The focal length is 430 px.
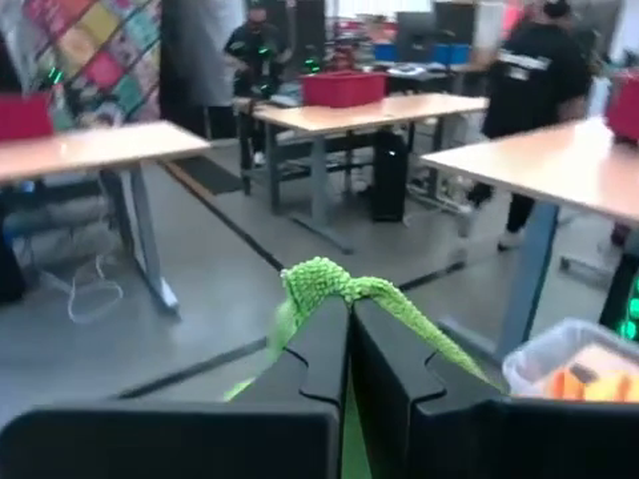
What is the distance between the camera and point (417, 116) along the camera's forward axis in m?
3.116

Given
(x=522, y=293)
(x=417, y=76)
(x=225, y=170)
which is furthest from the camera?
(x=225, y=170)

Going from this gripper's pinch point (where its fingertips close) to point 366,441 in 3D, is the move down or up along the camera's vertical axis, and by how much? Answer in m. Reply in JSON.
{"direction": "down", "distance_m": 0.020}

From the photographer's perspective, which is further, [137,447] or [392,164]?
[392,164]

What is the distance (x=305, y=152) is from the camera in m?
3.557

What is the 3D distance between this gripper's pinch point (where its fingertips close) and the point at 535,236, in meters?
1.698

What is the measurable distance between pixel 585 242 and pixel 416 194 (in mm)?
1452

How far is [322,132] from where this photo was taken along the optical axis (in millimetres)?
2721

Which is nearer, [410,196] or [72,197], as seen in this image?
[72,197]

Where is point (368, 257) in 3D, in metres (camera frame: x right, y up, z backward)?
(0.335, -0.124, -2.996)

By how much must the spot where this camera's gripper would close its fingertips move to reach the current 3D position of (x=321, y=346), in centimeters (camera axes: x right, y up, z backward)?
(-0.8, 0.2, 3.5)

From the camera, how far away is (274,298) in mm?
2517

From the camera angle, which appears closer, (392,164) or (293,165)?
(392,164)

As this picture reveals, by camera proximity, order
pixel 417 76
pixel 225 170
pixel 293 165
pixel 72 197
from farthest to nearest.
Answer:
pixel 225 170, pixel 417 76, pixel 293 165, pixel 72 197

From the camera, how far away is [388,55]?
14.959 feet

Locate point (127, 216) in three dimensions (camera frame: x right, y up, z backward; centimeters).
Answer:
(-127.2, 15.4, -282.0)

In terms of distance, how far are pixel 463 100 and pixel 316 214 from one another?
173.4 cm

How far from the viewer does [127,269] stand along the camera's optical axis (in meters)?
2.807

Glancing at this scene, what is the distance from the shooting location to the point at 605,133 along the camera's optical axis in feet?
6.883

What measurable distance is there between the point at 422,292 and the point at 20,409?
6.835 feet

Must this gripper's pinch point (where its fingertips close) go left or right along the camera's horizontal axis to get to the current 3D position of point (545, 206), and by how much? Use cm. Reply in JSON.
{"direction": "right", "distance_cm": 79.8}

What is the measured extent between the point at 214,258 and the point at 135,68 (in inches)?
103.16

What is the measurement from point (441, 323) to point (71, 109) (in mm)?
2655

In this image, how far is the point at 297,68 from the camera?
3.793m

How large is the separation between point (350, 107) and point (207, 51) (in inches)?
84.41

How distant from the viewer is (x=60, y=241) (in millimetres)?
3046

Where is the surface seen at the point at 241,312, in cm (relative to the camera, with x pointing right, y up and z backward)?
(-43.6, -40.6, -240.3)
